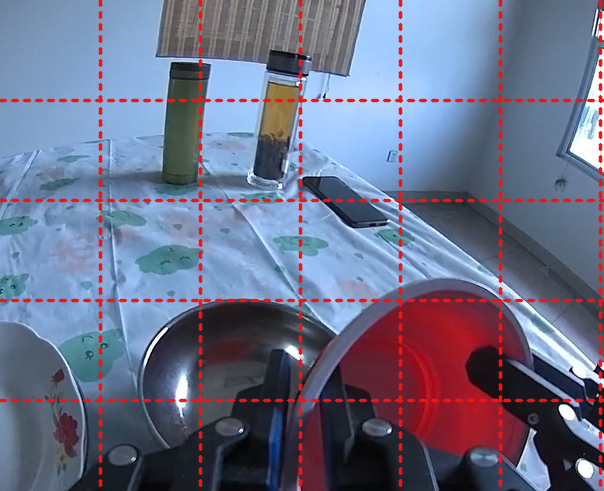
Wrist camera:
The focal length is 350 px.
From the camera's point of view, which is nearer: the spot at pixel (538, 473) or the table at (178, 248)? The spot at pixel (538, 473).
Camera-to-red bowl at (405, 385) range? Close to 0.15m.
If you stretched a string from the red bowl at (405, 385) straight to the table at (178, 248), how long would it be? roughly 0.29m
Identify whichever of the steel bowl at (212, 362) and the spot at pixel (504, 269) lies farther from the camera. The spot at pixel (504, 269) is further away.
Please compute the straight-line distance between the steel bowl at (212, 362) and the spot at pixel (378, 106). Somewhere around 2.39m.
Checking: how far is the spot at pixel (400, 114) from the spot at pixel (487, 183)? Estimated: 1.36m.
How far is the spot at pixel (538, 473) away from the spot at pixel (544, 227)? Around 3.18m, point to point.
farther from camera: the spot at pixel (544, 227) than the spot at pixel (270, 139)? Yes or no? yes
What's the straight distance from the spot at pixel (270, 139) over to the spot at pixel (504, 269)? 2.42m or so.
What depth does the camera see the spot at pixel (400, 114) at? It's about 2.39m away.
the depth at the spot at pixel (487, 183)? Looks like 3.09m.
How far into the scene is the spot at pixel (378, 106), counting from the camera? It's about 2.27m away.
